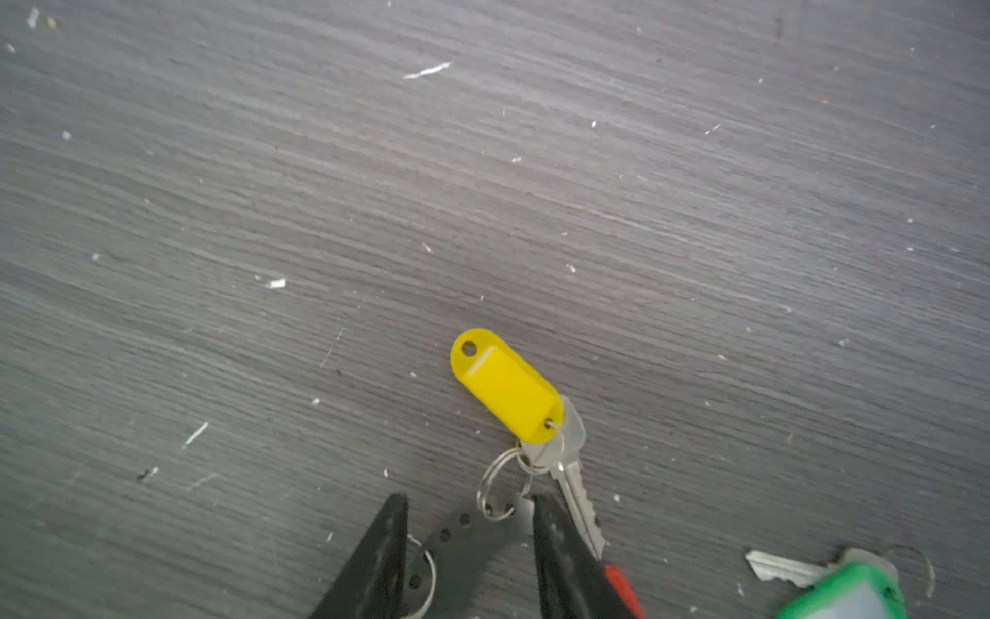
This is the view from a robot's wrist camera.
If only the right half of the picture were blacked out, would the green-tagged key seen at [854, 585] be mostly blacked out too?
Yes
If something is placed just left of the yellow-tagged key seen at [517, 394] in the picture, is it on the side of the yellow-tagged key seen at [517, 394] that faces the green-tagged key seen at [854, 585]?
No
